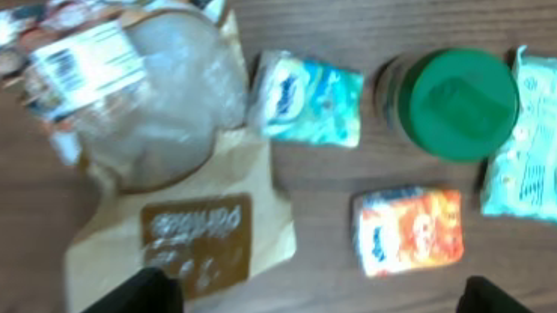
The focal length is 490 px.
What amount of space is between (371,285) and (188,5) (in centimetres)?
24.1

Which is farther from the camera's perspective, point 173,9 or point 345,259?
point 345,259

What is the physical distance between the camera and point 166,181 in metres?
0.323

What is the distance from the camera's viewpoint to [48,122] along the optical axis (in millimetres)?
305

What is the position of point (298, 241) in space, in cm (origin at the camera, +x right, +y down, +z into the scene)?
(1.6, 6.2, 36.6)

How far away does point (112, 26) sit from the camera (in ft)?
0.966

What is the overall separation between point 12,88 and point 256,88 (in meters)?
0.141

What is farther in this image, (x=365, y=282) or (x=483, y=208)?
(x=365, y=282)

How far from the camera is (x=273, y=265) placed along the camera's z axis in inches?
14.06

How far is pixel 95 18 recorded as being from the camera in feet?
0.959

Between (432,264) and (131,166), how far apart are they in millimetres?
219

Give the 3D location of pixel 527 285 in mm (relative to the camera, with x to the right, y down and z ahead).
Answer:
(199, 103, 381)

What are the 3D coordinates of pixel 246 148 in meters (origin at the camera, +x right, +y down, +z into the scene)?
(-0.020, -0.006, 0.322)

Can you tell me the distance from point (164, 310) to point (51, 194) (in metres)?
0.288

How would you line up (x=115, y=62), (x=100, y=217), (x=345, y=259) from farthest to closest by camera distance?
(x=345, y=259) → (x=100, y=217) → (x=115, y=62)

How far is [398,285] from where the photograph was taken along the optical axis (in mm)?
376

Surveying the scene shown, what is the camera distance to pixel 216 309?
14.68 inches

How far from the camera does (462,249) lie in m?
0.345

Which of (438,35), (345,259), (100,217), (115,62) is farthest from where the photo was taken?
(345,259)

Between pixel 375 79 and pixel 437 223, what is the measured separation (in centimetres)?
11.2

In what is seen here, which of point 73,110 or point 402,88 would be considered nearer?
point 402,88

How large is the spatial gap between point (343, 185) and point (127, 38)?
179 millimetres

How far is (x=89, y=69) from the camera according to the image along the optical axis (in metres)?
0.290
